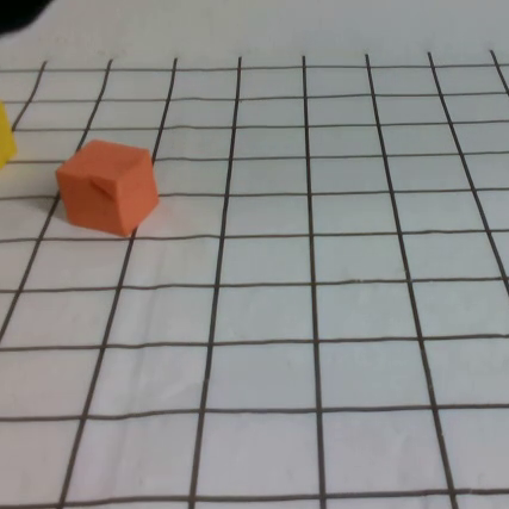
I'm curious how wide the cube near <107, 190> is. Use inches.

Roughly 1.8 in

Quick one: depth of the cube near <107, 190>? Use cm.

Roughly 31.8 cm

